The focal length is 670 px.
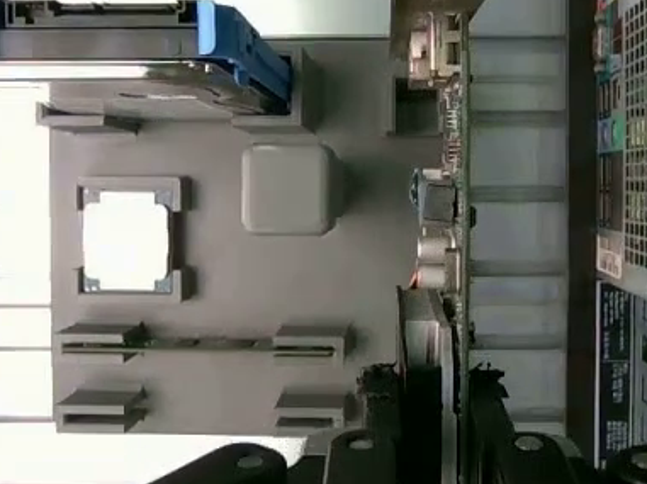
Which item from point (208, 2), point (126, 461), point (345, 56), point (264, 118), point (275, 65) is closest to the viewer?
point (208, 2)

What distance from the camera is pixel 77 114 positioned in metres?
0.323

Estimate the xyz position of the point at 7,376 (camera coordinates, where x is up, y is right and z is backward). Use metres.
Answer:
(-0.073, -0.173, -0.392)

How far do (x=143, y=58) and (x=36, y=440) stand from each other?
270 millimetres

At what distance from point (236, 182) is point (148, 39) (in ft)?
0.511

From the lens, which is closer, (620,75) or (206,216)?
(620,75)

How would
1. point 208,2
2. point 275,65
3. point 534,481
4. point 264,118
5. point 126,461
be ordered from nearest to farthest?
point 534,481 → point 208,2 → point 275,65 → point 264,118 → point 126,461

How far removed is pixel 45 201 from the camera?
37.8 cm

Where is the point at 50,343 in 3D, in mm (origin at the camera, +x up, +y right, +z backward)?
(-55, -149, -387)

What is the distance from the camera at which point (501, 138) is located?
0.343 m

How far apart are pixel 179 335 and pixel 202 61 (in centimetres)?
19.6

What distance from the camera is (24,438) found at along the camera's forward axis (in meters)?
0.394

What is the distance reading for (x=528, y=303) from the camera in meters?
0.350

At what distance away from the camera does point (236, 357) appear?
0.362 meters

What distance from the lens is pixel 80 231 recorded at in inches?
14.42

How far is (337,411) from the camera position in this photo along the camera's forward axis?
1.105ft

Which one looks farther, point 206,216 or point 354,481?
point 206,216

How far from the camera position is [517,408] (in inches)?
13.98

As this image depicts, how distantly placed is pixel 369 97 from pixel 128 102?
0.413 ft

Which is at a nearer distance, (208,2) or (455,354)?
(455,354)

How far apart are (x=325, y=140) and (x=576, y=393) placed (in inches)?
7.25

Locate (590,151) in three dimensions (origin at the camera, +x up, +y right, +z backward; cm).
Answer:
(4.5, 13.4, -32.2)

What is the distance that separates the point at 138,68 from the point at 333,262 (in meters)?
0.172
